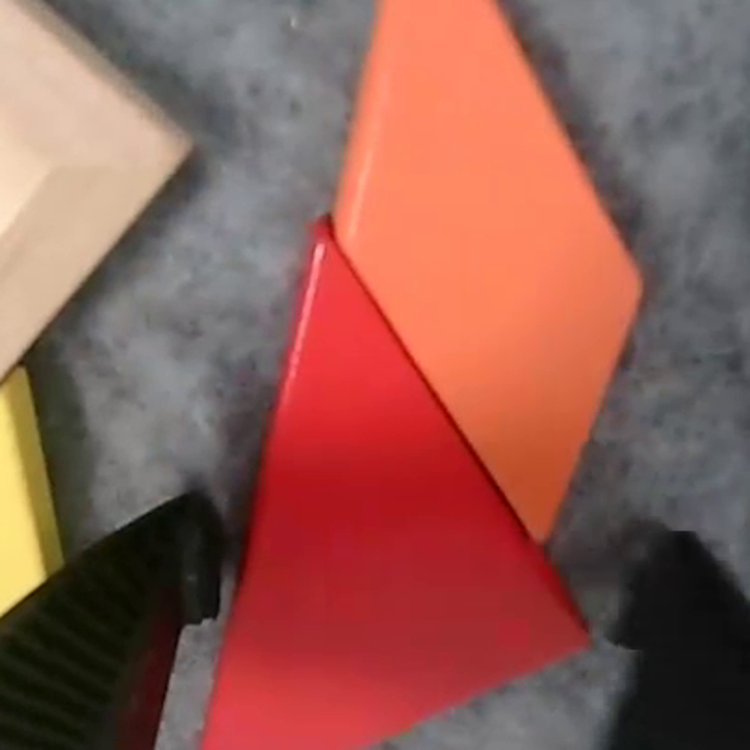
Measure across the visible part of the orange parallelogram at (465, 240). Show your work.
Physical size ≈ 2.5 cm
Opposite edges: (369, 291), (587, 176)
Apparent size = √((587 − 369)² + (291 − 176)²) = 246 px
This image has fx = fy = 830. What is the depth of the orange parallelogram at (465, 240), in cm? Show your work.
Distance from the camera = focal length × physical size ÷ apparent size = 830 × 2.5 ÷ 246 = 8.4 cm
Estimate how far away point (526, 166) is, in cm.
8.6
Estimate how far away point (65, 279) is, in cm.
8.9
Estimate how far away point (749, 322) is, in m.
0.100
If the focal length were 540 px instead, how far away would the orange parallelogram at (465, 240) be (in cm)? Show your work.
Distance from the camera = focal length × physical size ÷ apparent size = 540 × 2.5 ÷ 246 = 5.5 cm
